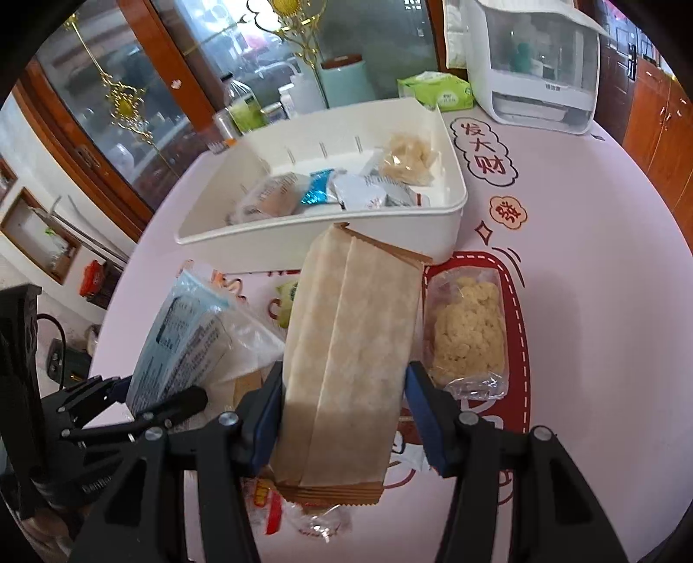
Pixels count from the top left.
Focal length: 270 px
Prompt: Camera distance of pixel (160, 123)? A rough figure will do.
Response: 1.10 meters

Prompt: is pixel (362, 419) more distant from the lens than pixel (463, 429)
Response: yes

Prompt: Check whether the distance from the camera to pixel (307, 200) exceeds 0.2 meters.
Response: yes

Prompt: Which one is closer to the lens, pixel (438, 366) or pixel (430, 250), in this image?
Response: pixel (438, 366)

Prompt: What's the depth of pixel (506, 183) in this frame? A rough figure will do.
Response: 0.28 meters

